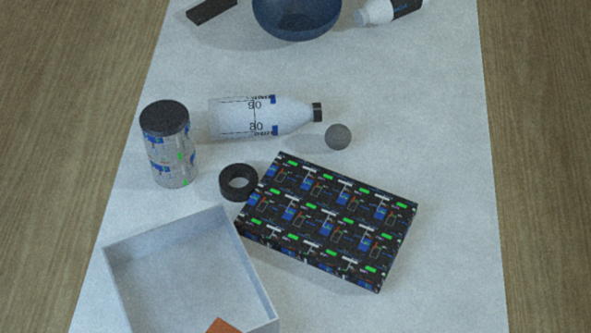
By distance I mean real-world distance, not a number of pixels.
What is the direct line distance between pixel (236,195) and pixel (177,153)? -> Approximately 10.2 centimetres
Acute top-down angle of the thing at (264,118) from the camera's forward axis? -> Approximately 85°
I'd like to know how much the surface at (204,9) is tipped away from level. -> Approximately 1°
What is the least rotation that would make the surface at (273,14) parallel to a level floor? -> Approximately 34°
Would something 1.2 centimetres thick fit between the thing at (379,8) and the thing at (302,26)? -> Yep
